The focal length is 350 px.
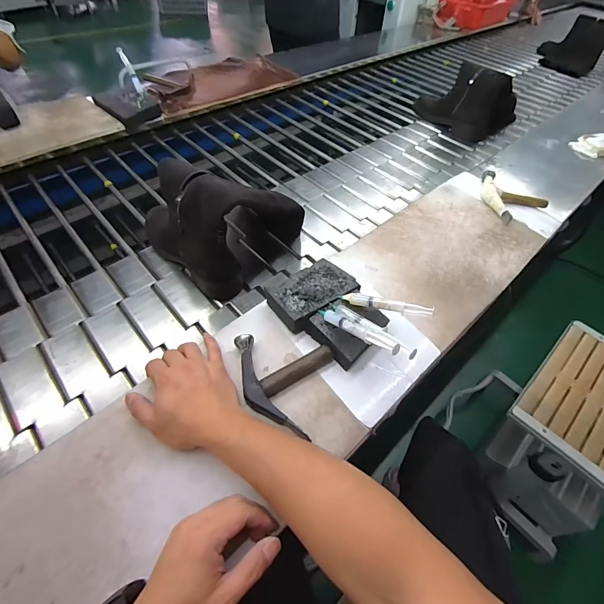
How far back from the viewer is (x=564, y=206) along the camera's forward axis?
2.739 ft

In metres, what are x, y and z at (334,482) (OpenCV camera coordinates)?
(0.030, 0.162, 0.315)

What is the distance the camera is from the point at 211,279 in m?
0.586

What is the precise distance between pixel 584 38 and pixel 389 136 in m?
1.263

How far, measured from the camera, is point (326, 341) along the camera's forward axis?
50.8cm

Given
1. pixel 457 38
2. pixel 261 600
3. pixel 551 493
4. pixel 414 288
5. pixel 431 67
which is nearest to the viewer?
pixel 261 600

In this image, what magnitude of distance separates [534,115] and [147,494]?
1556 millimetres

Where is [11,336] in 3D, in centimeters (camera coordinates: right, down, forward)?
(-46.8, 5.5, 57.5)

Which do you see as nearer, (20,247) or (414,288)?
(414,288)

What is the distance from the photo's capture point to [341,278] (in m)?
0.563

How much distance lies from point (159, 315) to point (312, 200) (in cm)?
43.8

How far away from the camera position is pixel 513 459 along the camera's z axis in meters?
0.926

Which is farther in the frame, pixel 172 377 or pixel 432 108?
pixel 432 108

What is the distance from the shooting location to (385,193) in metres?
0.867

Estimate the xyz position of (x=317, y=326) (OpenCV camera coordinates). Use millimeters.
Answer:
(23, 35, 506)

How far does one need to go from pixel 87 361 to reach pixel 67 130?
0.677m

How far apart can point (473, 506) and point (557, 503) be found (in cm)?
53.3

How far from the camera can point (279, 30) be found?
1.595 m

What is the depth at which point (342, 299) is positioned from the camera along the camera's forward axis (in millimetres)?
534

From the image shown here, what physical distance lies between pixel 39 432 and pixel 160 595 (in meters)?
0.315

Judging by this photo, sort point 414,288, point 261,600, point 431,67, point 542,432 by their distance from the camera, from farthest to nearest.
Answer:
point 431,67 > point 542,432 > point 414,288 > point 261,600

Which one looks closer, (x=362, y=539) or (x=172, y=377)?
(x=362, y=539)

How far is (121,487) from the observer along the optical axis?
401mm
